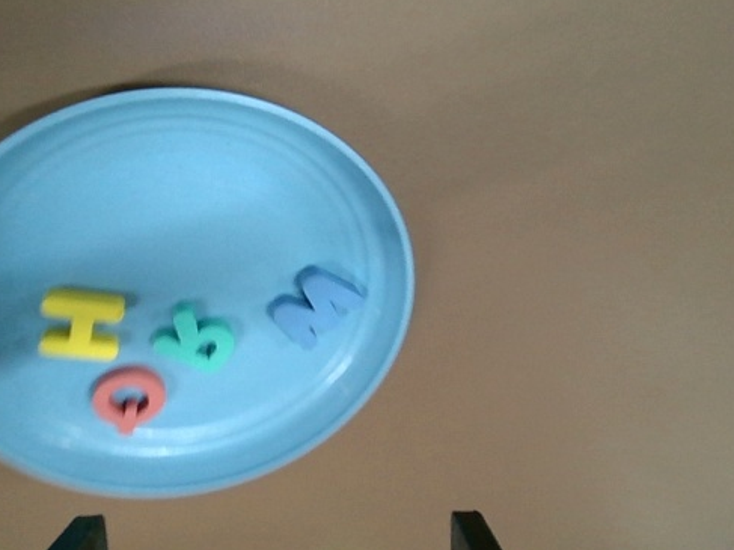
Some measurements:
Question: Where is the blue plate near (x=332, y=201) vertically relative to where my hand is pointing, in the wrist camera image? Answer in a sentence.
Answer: On the wrist cam picture, the blue plate is away from where the fingers aim, vertically, by 9.4 centimetres up.

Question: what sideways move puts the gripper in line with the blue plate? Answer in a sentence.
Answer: The horizontal offset in the image from the tool tip to the blue plate is 1.7 centimetres to the right.

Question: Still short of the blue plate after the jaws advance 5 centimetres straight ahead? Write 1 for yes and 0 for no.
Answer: 1

